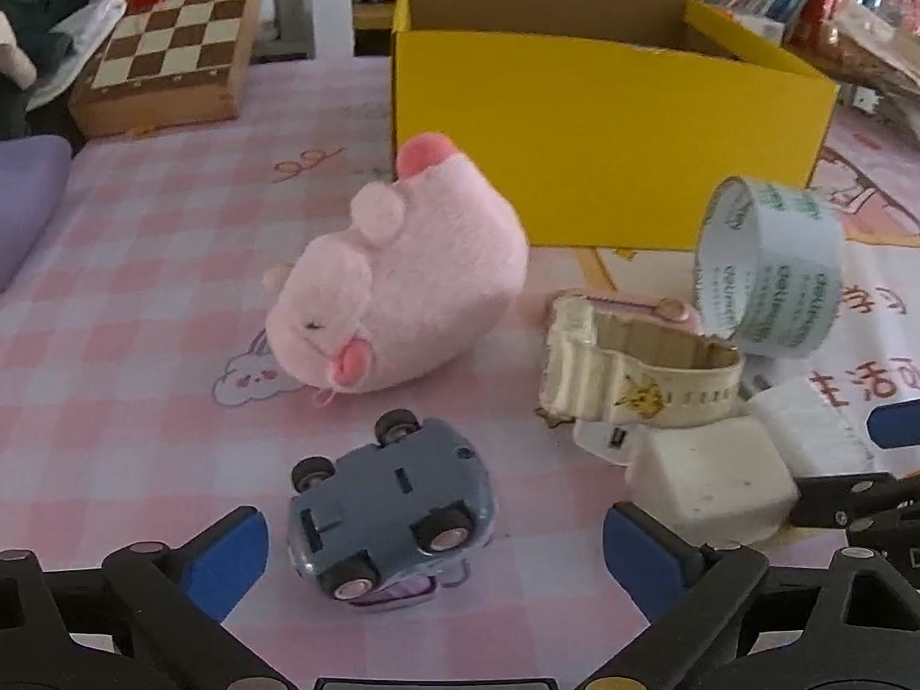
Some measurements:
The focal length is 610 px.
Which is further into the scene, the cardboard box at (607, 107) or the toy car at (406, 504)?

cardboard box

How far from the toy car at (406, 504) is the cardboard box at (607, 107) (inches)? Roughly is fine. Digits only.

8

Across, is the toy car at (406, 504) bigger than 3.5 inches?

no

